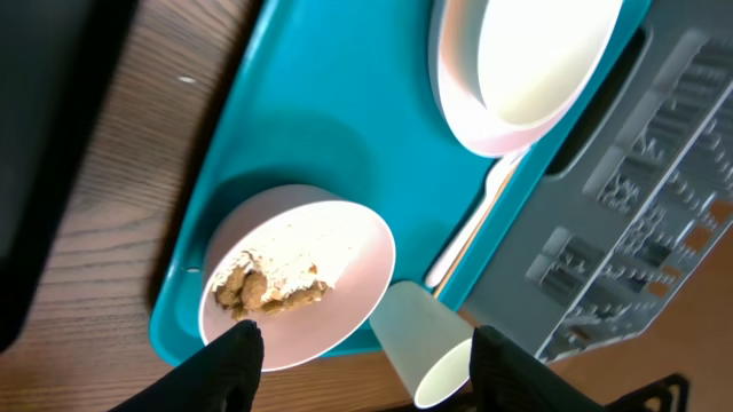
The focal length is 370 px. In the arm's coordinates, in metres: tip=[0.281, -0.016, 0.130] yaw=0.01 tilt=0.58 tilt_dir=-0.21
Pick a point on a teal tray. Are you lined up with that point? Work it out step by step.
Teal tray: pixel (332, 124)
Going straight down, the gripper lands at: (226, 152)
Offset right in the image ≈ 0.065 m
Offset up in the image ≈ -0.001 m
Image right, in the arm's axes = (cos(yaw), sin(yaw)) = (cos(0.01), sin(0.01)) = (1.000, 0.010)
Image up, in the arm's axes = (-sin(yaw), cos(yaw)) = (-0.010, 1.000)
Move = offset right * image right + offset up * image up = 0.065 * (1.000, 0.010) + (-0.001) * (-0.010, 1.000) = (0.065, 0.000) m
New position = tip + move = (0.281, -0.016) + (0.065, 0.000) = (0.346, -0.016) m
Distance to move = sqrt(0.065^2 + 0.000^2) = 0.065 m
Lined up (within 0.02 m)? 0.065 >= 0.02, so no
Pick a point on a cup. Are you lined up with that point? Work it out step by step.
Cup: pixel (424, 333)
Going straight down, the gripper lands at: (226, 152)
Offset right in the image ≈ 0.106 m
Offset up in the image ≈ -0.157 m
Image right, in the arm's axes = (cos(yaw), sin(yaw)) = (cos(0.01), sin(0.01)) = (1.000, 0.010)
Image up, in the arm's axes = (-sin(yaw), cos(yaw)) = (-0.010, 1.000)
Move = offset right * image right + offset up * image up = 0.106 * (1.000, 0.010) + (-0.157) * (-0.010, 1.000) = (0.108, -0.156) m
New position = tip + move = (0.281, -0.016) + (0.108, -0.156) = (0.389, -0.172) m
Distance to move = sqrt(0.108^2 + (-0.156)^2) = 0.190 m
Lined up (within 0.02 m)? 0.190 >= 0.02, so no
